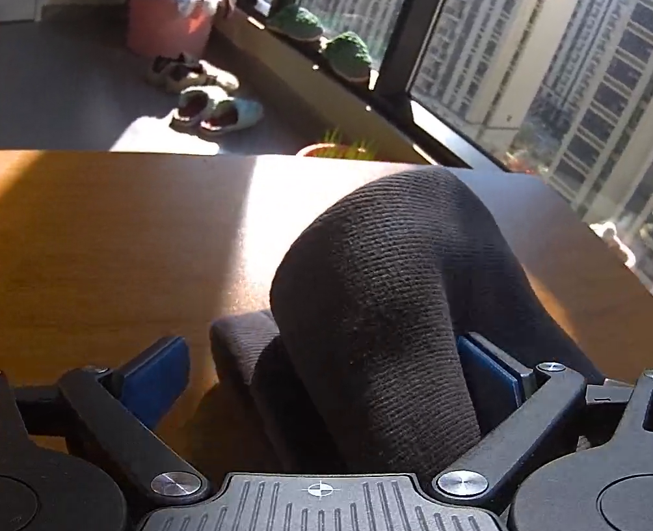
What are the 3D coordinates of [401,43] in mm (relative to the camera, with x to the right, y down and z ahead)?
(220, -634, 1297)

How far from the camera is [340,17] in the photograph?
1581 millimetres

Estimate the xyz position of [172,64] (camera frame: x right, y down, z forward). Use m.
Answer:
(-0.533, -0.689, 1.530)

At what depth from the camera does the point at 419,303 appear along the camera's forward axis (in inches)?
5.65

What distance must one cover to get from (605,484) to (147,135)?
1452 mm

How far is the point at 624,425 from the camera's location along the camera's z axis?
0.067m

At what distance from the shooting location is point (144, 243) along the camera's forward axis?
0.769 ft

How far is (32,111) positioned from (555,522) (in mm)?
1608

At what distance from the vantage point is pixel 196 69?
1.550 meters

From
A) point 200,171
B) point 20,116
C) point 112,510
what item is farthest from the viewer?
point 20,116

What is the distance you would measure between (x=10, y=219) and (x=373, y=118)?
1272 mm

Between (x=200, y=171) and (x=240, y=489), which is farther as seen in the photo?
(x=200, y=171)

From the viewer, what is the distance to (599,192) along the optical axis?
1050 millimetres

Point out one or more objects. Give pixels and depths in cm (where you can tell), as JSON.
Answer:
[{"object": "dark grey knitted garment", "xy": [382, 290], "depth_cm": 14.3}, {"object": "pink basket", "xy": [174, 10], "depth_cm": 156.9}, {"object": "potted plant", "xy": [337, 150]}, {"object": "large window", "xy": [577, 56]}]

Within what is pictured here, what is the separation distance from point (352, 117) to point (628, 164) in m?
0.819

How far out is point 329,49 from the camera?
57.97 inches

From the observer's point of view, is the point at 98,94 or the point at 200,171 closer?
the point at 200,171

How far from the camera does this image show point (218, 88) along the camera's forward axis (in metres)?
1.506
